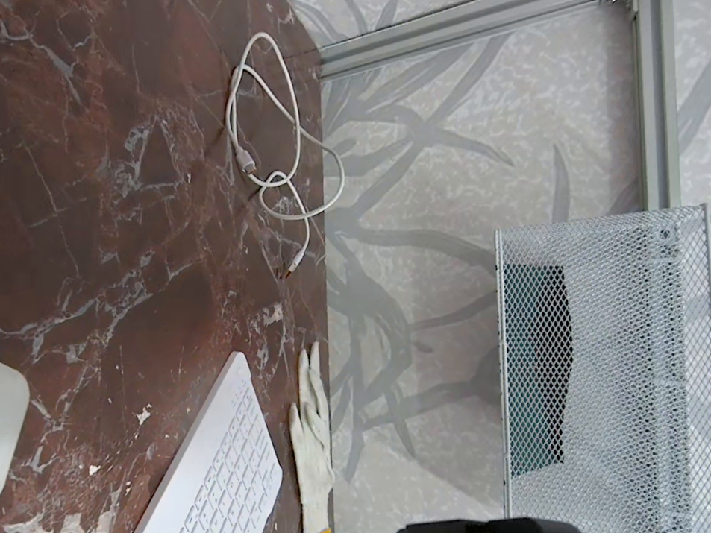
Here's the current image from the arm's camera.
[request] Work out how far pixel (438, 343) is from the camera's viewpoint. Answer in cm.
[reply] approximately 74.2 centimeters
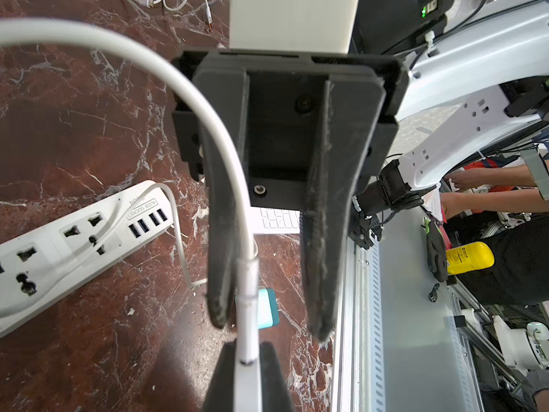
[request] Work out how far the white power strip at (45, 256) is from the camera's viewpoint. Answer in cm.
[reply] approximately 16.8 centimeters
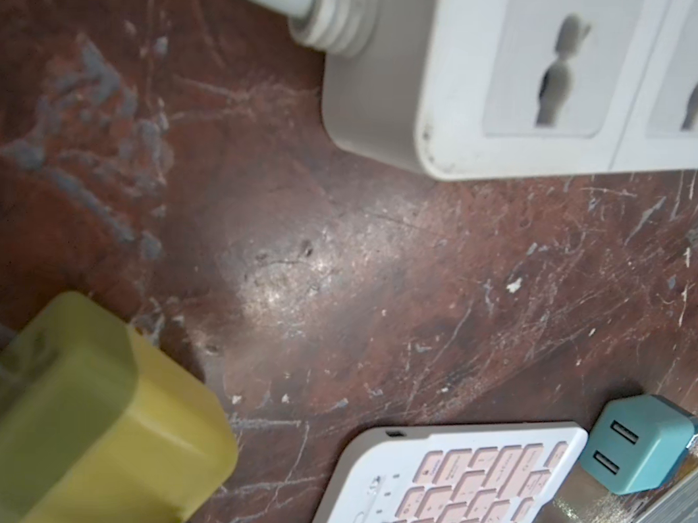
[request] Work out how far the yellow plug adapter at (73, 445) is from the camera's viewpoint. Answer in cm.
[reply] approximately 6.7 centimeters
